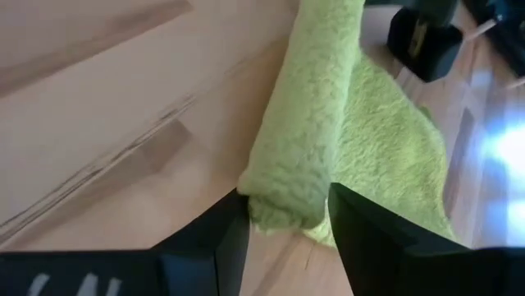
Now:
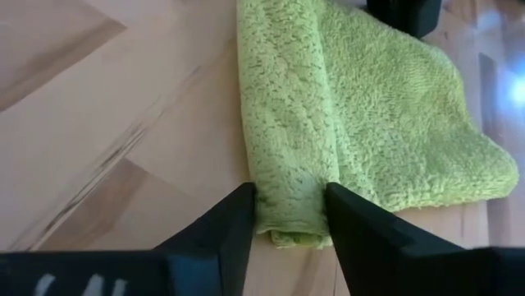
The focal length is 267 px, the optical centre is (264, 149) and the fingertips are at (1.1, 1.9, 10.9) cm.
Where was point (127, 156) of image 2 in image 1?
[179, 118]
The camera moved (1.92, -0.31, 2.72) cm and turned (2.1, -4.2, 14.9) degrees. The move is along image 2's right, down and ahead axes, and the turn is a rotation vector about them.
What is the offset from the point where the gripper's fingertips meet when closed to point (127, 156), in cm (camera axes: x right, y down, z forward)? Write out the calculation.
In image 1: (179, 118)
Lens distortion: small
Without the rotation = (179, 118) rotated by (-2.1, 4.2, -14.9) degrees = (196, 148)
Disparity in x = 196 - 127 = 69 px
Pixels from centre = 196 - 264 = -68 px
Depth = (focal length · move right - pixels from centre · move ahead) / disparity = (267 · 1.92 - (-68) · 2.72) / 69 = (512.64 - (-184.96)) / 69 = 697.6 / 69 = 10.1 cm
Right of the camera = (x - centre x) · depth / focal length = (127 - 264) · 10.1 / 267 = -5.2 cm
Down from the camera = (y - centre y) · depth / focal length = (156 - 149) · 10.1 / 267 = 0.3 cm
From the fingertips = (right, down, depth) - fingertips = (-5.2, 0.3, 10.1) - (1.1, 1.9, 10.9) = (-6.3, -1.6, -0.8) cm
Between the fingers? no
